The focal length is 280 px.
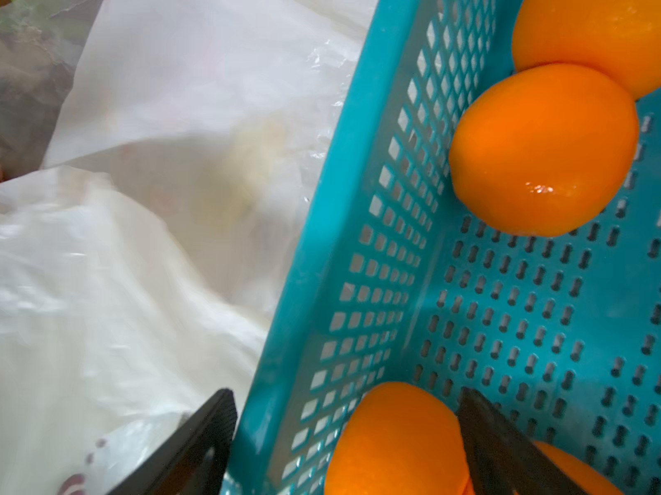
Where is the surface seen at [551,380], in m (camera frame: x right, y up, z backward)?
(0.117, -0.066, -0.141)

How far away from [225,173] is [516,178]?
186 millimetres

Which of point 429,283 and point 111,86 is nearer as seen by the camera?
point 429,283

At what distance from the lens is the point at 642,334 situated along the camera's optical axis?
130mm

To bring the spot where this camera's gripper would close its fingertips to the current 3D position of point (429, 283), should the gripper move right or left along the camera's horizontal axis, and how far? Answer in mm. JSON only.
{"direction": "right", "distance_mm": 54}

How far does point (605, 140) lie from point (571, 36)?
0.150 ft

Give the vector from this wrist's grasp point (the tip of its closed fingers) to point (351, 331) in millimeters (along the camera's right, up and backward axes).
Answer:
(2, 20, -12)

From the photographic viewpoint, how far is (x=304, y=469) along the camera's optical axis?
10.7 centimetres

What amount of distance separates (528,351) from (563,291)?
36 millimetres

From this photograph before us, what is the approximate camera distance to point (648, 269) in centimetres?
13.1

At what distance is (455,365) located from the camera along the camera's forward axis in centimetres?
15.7

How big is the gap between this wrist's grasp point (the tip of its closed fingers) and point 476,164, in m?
0.106

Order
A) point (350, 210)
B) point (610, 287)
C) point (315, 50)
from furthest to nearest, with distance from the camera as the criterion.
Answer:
point (315, 50) > point (610, 287) > point (350, 210)

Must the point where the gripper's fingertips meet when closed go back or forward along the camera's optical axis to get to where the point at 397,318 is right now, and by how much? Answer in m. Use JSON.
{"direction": "forward", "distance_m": 0.056}

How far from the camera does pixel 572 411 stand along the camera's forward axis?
0.448 feet

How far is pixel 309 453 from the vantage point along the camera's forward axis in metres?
0.107

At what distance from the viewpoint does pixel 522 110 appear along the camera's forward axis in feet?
0.357

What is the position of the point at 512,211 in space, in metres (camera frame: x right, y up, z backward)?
(0.080, 0.014, -0.117)

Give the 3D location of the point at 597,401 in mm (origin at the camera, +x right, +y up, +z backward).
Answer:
(136, -74, -134)

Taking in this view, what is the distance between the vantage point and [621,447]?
0.128 m

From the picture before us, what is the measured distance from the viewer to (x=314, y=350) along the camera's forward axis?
8.7cm

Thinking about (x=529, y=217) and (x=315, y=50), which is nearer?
(x=529, y=217)

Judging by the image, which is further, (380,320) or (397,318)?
(397,318)

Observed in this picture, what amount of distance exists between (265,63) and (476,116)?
0.511 ft

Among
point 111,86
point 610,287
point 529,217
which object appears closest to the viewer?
point 529,217

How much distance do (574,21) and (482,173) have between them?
67 millimetres

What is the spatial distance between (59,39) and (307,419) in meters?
0.470
